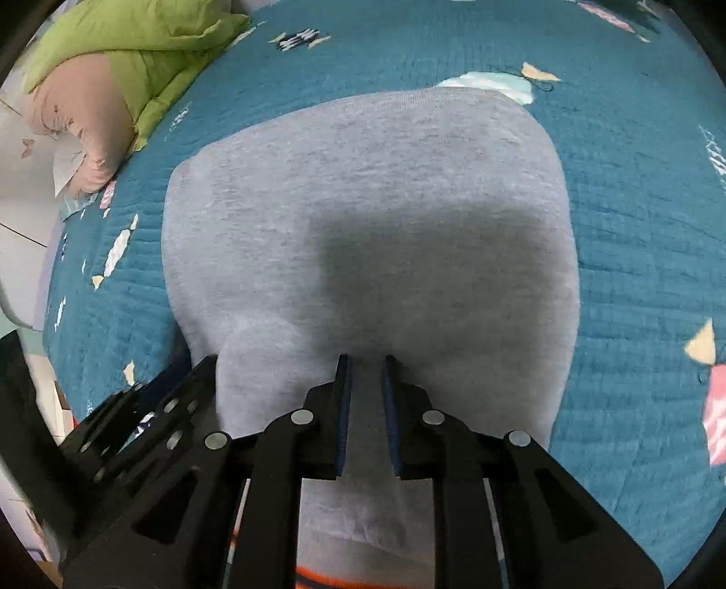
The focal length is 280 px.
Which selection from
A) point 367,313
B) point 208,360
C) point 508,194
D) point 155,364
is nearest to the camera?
point 508,194

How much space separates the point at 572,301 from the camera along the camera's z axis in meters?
0.089

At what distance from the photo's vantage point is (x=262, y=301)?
0.129m

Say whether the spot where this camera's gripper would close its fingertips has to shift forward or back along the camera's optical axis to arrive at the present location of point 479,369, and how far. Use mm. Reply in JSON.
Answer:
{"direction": "back", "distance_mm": 27}

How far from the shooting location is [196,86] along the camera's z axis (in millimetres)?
378

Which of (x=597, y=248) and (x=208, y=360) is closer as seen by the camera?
(x=597, y=248)

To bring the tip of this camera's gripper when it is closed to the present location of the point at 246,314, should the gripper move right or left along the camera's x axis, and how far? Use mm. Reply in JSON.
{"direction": "left", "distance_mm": 60}

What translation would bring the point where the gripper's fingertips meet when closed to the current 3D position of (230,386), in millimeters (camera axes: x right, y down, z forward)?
(-71, 12, 2)

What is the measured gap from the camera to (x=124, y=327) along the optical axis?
0.803 ft

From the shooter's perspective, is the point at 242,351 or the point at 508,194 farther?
the point at 242,351

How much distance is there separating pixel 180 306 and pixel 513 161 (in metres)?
0.192

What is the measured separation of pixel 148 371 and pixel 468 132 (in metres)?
0.311

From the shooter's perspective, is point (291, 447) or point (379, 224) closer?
point (291, 447)

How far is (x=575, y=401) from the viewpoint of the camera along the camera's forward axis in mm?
98

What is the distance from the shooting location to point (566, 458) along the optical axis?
0.300 feet

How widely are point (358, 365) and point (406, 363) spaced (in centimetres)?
2.1

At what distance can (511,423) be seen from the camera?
9.7cm

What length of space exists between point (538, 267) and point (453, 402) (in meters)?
0.064

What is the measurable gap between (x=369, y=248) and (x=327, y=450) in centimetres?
7.6

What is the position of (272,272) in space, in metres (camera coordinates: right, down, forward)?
(-0.041, -0.010, 0.124)

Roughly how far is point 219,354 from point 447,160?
0.150 meters

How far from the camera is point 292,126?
0.369ft

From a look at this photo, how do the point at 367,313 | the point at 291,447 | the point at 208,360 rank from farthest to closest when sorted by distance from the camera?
the point at 208,360
the point at 367,313
the point at 291,447

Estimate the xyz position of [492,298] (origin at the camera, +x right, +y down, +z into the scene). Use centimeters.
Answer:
(5.0, 0.1, 9.8)

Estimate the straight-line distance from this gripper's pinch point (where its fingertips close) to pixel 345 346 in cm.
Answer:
1.8

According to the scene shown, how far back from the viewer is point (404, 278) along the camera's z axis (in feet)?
0.355

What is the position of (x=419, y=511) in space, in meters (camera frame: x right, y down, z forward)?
(0.027, 0.100, 0.098)
